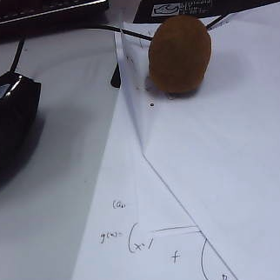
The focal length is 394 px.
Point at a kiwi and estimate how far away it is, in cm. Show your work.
Position in the image: (181, 53)
Edges: (165, 94), (192, 17)
Span in pixels = √((192 − 165)² + (94 − 17)²) = 82 px
Physical span ≈ 6.5 cm
Distance from the camera = focal length × physical span / span in pixels = 394 × 6.5 / 82 = 31.2 cm
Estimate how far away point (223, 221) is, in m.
0.247
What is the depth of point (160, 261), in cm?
23.1
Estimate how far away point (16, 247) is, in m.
0.251
